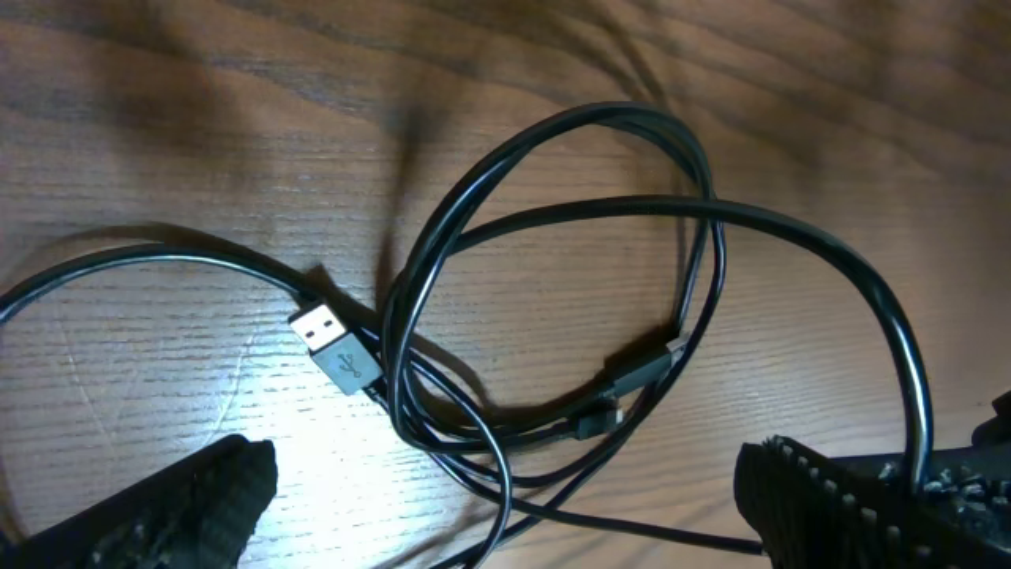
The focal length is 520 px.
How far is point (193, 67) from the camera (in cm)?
12.7
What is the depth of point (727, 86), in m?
0.195
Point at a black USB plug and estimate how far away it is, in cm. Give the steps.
Position in the image: (338, 353)
Opposite edges: (304, 311), (365, 385)
Apparent size = sqrt((365 - 304)^2 + (385 - 311)^2) = 96 px
Real size ≈ 3.0 cm
Distance = focal length * real size / apparent size = 520 * 3.0 / 96 = 16.2 cm
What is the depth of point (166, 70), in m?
0.125
